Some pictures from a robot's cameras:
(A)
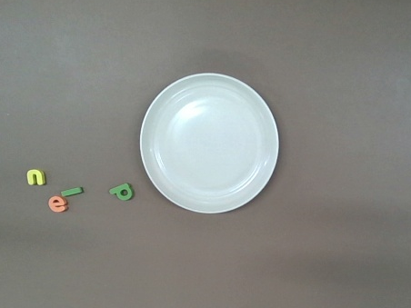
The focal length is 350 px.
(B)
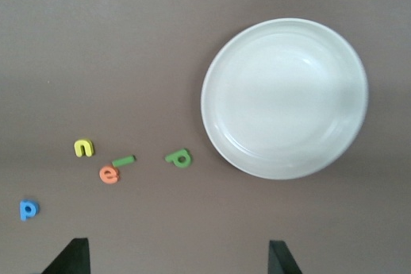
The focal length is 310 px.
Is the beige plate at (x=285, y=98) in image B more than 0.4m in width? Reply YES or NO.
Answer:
NO
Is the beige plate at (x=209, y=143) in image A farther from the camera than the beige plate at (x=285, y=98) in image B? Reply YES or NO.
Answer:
YES
